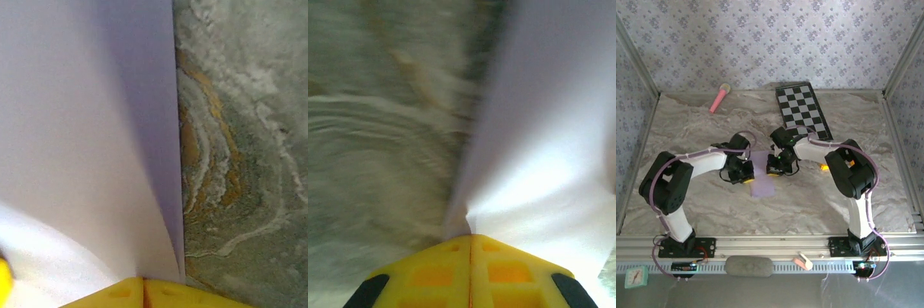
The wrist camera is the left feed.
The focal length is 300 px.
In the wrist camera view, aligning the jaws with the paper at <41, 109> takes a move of 3 cm to the left and 5 cm up.
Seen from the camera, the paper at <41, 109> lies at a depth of 8 cm.
